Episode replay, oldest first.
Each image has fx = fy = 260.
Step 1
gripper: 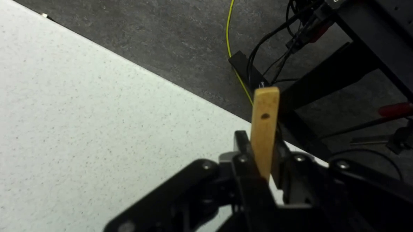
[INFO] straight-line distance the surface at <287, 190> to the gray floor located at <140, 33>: 123 cm
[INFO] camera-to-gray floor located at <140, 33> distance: 123 cm
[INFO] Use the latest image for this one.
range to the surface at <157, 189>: 10 cm
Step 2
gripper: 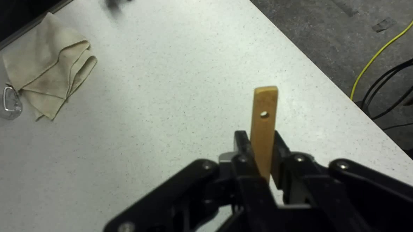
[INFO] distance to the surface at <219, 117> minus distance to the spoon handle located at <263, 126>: 21 cm
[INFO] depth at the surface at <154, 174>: 35 cm
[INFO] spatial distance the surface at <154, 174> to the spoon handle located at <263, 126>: 24 cm
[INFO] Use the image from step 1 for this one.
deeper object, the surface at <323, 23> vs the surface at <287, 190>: the surface at <323, 23>
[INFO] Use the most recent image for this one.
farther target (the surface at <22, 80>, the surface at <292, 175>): the surface at <22, 80>
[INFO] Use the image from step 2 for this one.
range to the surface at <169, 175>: 35 cm
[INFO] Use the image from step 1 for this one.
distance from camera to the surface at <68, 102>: 32 cm
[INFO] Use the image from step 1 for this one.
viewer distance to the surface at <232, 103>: 117 cm
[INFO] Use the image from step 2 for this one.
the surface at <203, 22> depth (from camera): 42 cm
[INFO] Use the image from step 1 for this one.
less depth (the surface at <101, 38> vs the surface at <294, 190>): the surface at <294, 190>
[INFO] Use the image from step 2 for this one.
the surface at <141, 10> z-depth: 46 cm
